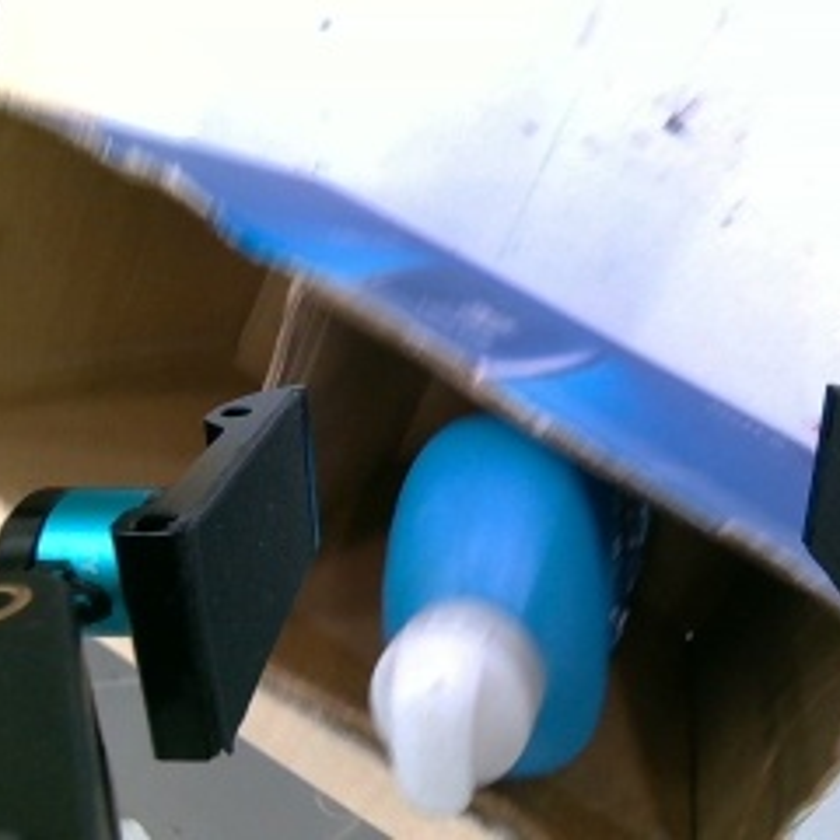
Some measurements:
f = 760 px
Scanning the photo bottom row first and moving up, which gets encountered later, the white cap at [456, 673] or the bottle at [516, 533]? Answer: the bottle
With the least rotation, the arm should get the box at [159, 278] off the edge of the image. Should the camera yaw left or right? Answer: right
